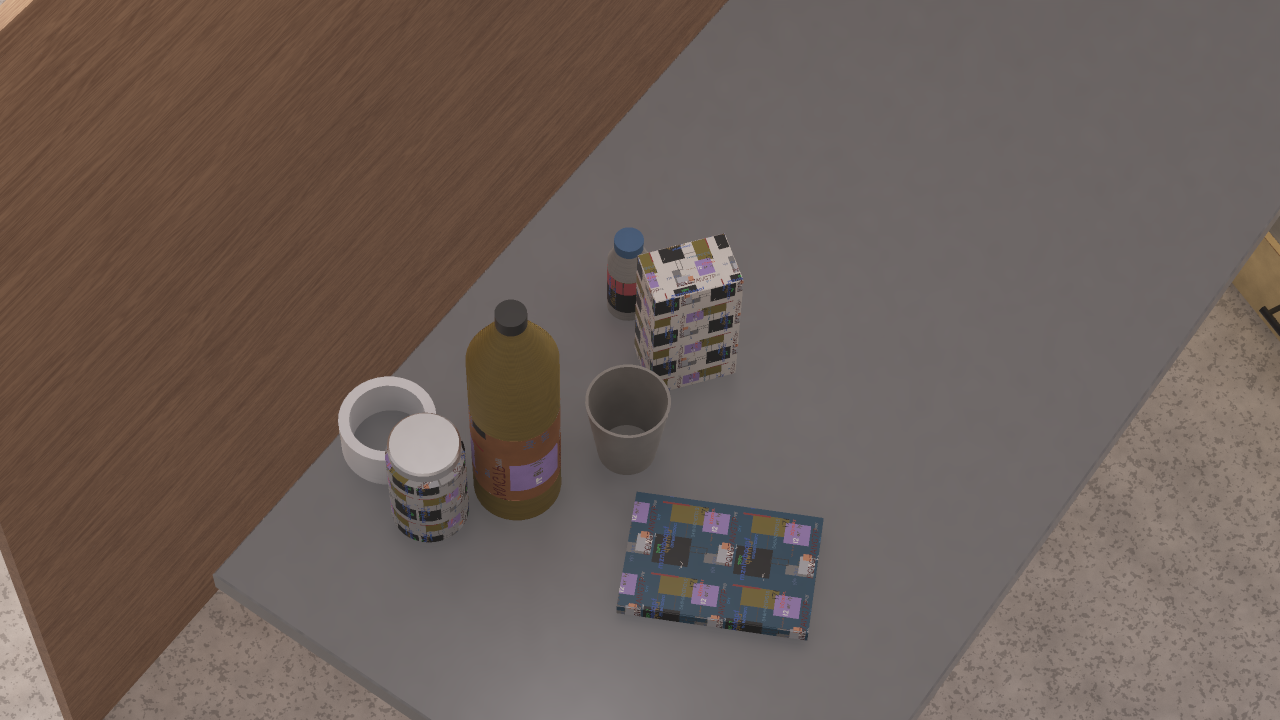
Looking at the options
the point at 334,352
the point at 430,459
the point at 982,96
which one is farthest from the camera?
the point at 334,352

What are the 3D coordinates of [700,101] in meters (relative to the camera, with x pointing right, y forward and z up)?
(0.066, 3.059, 0.283)

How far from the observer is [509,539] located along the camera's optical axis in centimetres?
276.7

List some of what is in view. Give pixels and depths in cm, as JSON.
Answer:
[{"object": "book", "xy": [720, 566], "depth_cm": 273.8}, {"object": "box", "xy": [688, 311], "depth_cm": 274.4}]

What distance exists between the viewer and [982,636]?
3.617 metres

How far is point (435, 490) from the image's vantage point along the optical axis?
267.2 centimetres

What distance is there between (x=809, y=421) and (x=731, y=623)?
0.251 meters

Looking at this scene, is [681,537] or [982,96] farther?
[982,96]

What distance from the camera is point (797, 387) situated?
2867 millimetres

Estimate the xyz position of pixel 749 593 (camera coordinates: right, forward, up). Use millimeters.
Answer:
(107, 2722, -227)

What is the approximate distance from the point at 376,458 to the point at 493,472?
0.423 ft

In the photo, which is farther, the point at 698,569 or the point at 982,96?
the point at 982,96

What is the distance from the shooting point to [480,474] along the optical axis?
8.969 feet

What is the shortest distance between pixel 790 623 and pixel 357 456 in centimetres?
45.8

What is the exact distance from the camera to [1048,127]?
120.00 inches

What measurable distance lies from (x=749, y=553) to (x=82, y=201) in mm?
759

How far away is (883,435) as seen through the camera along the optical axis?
9.311 feet

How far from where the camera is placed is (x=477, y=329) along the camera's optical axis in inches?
114.06
